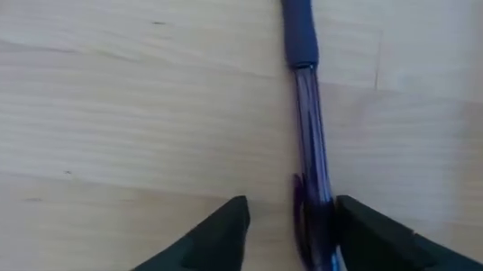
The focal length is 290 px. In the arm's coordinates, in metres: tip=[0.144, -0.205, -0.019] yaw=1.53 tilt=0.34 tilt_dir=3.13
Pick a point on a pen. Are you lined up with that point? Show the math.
Pen: at (310, 180)
Spot straight below the gripper: (295, 210)
Offset right in the image ≈ 0.004 m
Offset up in the image ≈ 0.012 m
Image right, in the arm's axes = (cos(yaw), sin(yaw)) = (cos(1.53), sin(1.53)) = (0.041, 0.999)
Image up, in the arm's axes = (-sin(yaw), cos(yaw)) = (-0.999, 0.041)
Move = offset right × image right + offset up × image up = 0.004 × (0.041, 0.999) + 0.012 × (-0.999, 0.041) = (-0.012, 0.004) m
Goal = tip + move = (0.144, -0.205) + (-0.012, 0.004) = (0.132, -0.201) m
Length of the move = √((-0.012)² + 0.004²) = 0.013 m
Lined up (within 0.02 m)? 0.013 < 0.02, so yes
